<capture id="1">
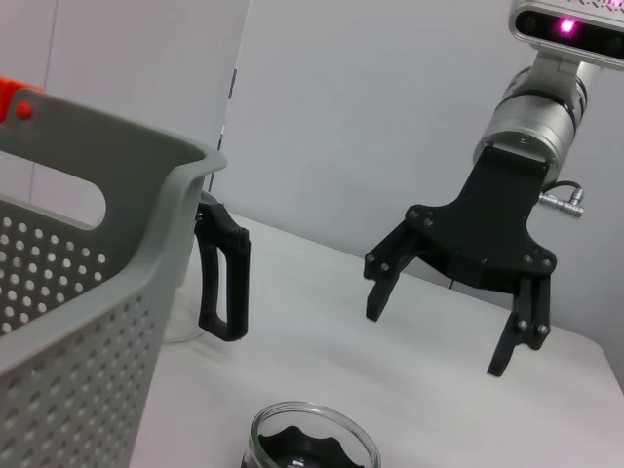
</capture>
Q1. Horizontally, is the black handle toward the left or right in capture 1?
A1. left

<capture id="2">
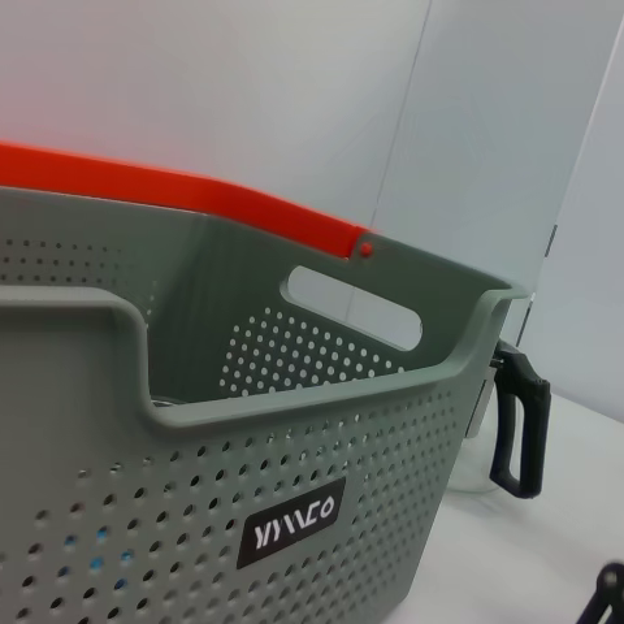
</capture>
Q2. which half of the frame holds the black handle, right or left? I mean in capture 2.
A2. right

